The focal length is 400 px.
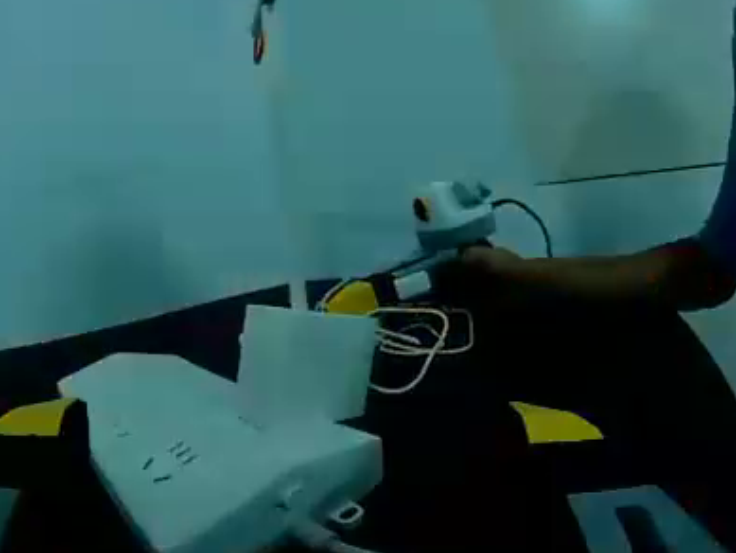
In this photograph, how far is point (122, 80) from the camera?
493 mm

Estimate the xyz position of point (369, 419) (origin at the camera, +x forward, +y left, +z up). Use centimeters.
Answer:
(23.2, -0.4, -8.6)

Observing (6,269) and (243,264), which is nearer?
(6,269)

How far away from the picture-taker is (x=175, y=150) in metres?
0.599

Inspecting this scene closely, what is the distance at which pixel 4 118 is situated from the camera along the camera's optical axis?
0.331m

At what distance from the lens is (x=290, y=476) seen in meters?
0.124

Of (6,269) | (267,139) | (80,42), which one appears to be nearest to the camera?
(6,269)

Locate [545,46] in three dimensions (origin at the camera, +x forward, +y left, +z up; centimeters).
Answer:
(59.4, -34.8, 39.7)

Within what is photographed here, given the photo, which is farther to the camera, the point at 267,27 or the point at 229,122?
the point at 229,122

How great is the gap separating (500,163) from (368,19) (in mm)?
414

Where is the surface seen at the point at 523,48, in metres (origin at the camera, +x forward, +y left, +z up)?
(0.613, -0.306, 0.400)

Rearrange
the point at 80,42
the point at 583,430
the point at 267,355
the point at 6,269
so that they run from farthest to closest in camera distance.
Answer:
the point at 80,42
the point at 6,269
the point at 267,355
the point at 583,430

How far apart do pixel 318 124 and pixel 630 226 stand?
67.3 cm

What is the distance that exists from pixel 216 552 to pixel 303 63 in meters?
0.920

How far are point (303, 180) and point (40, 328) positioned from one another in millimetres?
627

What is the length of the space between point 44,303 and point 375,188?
632mm

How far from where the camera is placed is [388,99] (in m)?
0.747

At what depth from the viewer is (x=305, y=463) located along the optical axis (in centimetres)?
13.0

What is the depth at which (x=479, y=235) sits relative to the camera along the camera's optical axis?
368 millimetres

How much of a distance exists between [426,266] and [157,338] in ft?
1.070

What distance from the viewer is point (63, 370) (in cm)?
30.2

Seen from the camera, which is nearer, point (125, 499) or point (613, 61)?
point (125, 499)

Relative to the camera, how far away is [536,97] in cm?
62.6
